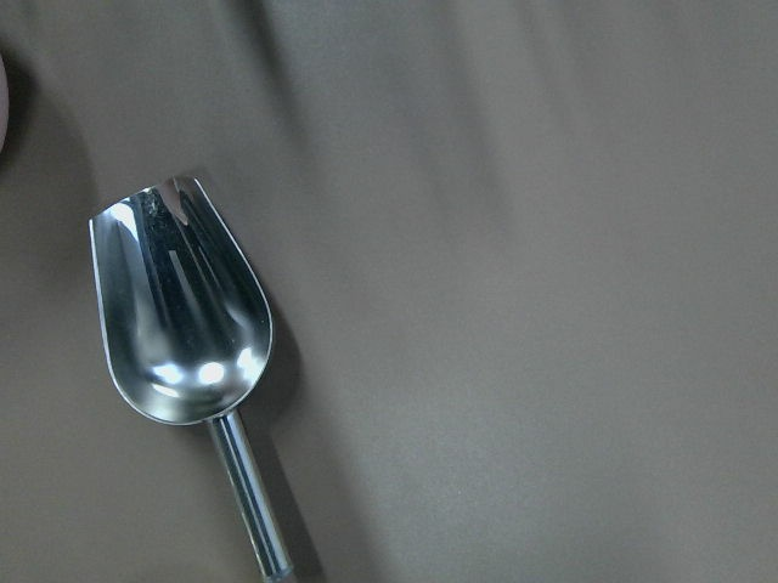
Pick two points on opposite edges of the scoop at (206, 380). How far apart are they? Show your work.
Real span ≈ 8.1 cm
Edge pixels: (120, 391), (261, 374)
Apparent span = √((261 − 120)² + (391 − 374)²) = 142 px
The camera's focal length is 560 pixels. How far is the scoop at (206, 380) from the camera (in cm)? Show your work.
Depth = focal length × real span / apparent span = 560 × 8.1 / 142 = 31.9 cm
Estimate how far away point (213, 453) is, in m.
0.360
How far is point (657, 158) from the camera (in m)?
0.347
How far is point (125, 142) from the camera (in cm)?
35.0
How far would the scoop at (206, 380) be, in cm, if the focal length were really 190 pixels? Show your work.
Depth = focal length × real span / apparent span = 190 × 8.1 / 142 = 10.8 cm
